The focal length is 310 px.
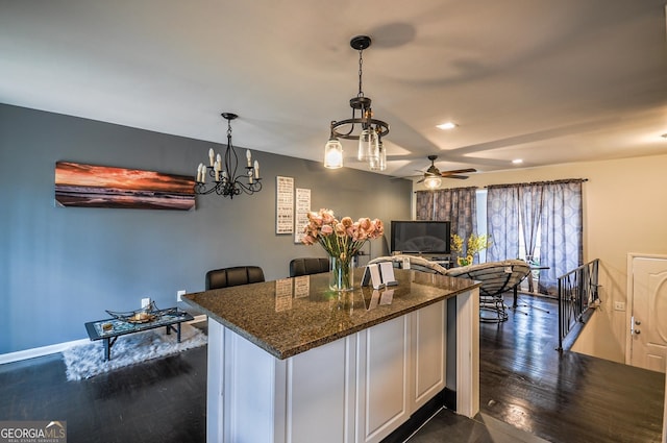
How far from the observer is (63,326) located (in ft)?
10.8

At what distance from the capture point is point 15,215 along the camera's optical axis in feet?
10.1

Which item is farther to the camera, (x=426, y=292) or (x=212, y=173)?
(x=212, y=173)

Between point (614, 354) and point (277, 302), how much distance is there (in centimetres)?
594

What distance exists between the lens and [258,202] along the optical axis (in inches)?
189

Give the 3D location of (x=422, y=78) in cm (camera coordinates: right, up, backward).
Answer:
(67, 107, -230)

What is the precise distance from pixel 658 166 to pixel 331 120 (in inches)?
204

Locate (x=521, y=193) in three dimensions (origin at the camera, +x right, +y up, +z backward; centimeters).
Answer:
(363, 54, -592)

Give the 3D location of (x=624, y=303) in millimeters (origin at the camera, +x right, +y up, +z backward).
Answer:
(4596, -1299, -4844)

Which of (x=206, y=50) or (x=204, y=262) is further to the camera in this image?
(x=204, y=262)

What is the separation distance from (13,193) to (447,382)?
4.39 m

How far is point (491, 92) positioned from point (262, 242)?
11.9ft

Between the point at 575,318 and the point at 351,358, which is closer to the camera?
the point at 351,358

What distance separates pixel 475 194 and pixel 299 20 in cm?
588

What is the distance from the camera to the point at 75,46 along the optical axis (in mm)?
1948

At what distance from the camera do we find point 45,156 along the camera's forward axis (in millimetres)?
3201

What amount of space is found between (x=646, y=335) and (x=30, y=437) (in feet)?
22.7

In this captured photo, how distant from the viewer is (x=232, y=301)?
177cm

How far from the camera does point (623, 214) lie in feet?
16.3

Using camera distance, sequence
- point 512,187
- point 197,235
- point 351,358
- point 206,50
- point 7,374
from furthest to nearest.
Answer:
point 512,187
point 197,235
point 7,374
point 206,50
point 351,358

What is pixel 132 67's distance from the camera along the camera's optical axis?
7.25ft

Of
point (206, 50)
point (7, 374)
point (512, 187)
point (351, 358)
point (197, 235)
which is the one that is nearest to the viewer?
point (351, 358)

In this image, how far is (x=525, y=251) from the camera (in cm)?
583
